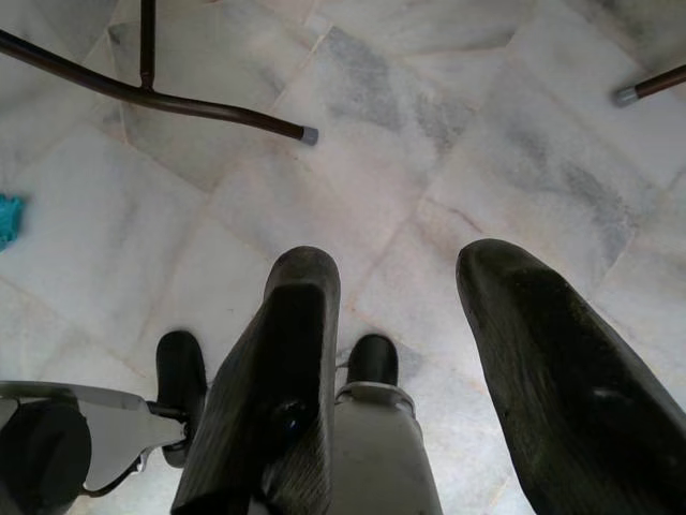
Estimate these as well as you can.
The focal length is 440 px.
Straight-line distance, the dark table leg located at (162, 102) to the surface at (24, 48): 14.8 centimeters.
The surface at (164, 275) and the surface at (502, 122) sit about 56.0 centimeters from each other.
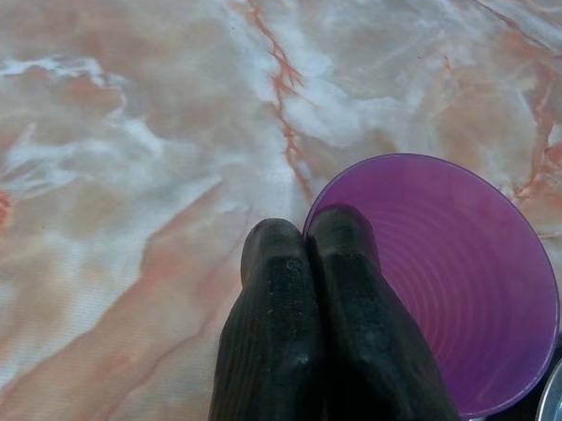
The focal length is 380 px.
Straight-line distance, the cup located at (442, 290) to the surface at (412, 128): 15.3 centimeters.
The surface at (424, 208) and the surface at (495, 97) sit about 21.7 centimeters from each other.
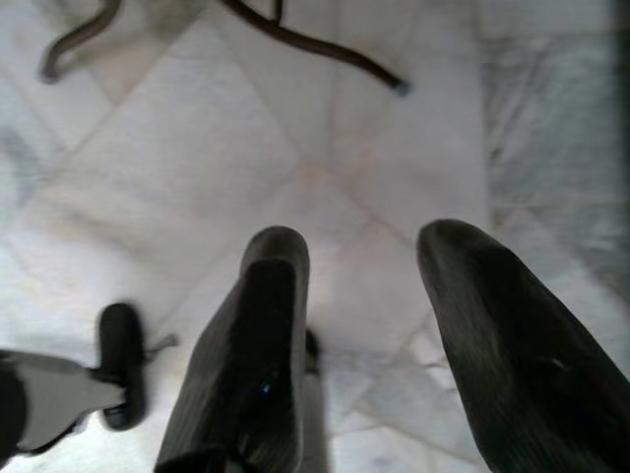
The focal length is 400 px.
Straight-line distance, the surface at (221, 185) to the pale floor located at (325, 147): 17.9 centimeters.
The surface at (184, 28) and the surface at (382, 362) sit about 64.6 centimeters from each other.
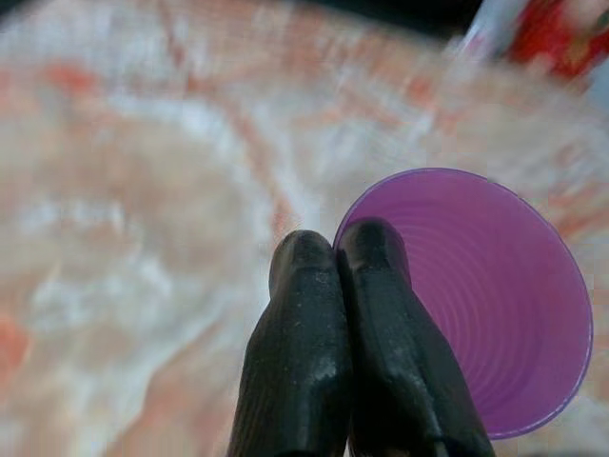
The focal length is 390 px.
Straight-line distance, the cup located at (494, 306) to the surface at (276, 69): 42.2 centimeters.
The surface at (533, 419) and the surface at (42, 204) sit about 29.7 centimeters from each other.
